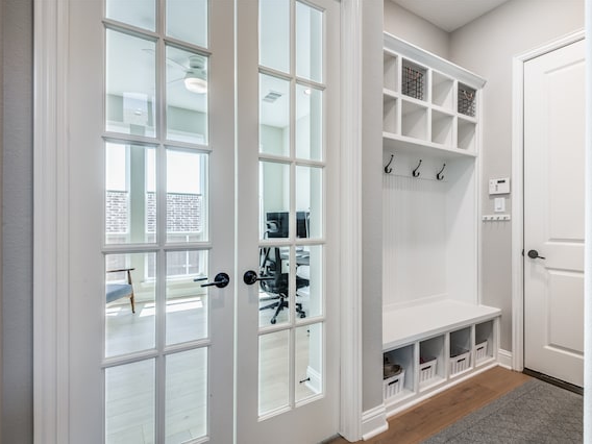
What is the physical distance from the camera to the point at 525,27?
2390 millimetres

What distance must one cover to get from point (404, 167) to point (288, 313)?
1.75 m

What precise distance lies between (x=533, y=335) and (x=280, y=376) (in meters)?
2.18

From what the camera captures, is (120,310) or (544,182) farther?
(544,182)

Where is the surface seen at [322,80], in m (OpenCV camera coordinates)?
(0.15, -0.78, 1.62)

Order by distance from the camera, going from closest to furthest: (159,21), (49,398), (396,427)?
(49,398), (159,21), (396,427)

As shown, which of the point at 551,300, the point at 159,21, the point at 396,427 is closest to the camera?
the point at 159,21

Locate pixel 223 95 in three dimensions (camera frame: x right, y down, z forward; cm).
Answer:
(-33, -58, 136)

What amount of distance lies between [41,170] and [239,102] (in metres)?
0.80

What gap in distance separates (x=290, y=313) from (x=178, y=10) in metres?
1.49

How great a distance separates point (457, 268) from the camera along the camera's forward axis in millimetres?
2806

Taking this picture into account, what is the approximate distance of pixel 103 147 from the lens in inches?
44.9

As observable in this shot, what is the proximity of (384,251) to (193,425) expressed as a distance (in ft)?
5.99

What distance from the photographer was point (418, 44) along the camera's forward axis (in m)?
2.70

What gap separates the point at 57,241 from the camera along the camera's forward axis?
3.43 feet

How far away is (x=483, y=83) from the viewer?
2.66 m

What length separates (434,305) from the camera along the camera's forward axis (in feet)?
8.82

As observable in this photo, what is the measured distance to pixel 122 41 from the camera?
119 centimetres

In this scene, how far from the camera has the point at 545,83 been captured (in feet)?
7.48

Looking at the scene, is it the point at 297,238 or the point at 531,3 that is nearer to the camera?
the point at 297,238

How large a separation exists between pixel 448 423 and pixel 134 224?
2105 millimetres

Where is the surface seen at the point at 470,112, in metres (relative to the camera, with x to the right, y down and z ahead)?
(1.63, -1.03, 2.68)
